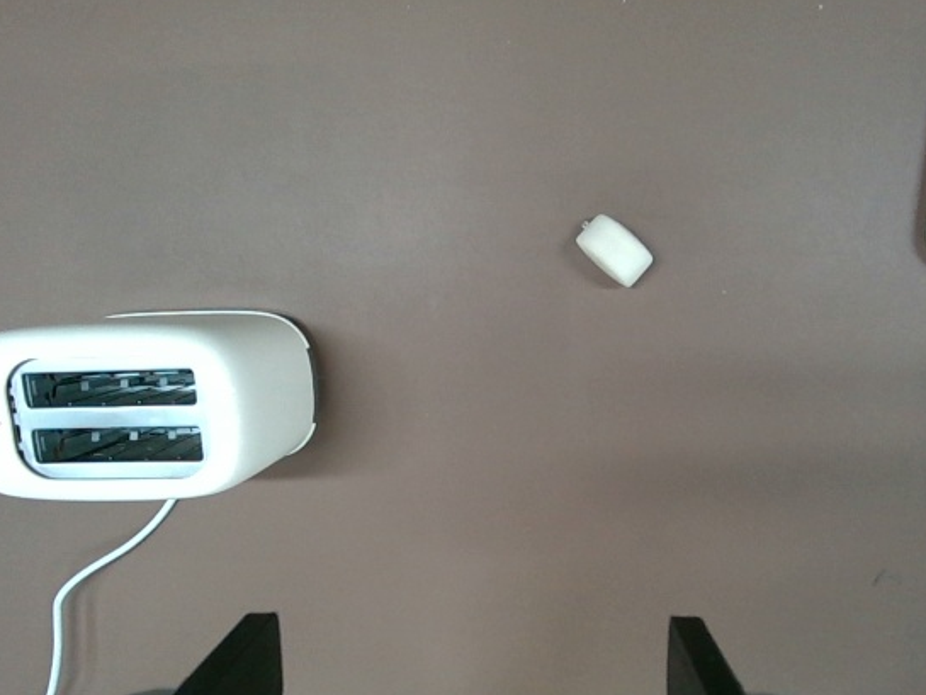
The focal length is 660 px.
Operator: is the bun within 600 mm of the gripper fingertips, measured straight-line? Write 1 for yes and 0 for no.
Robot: 1
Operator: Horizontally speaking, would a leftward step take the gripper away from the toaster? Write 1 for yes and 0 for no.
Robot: 0
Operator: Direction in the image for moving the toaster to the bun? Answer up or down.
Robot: up
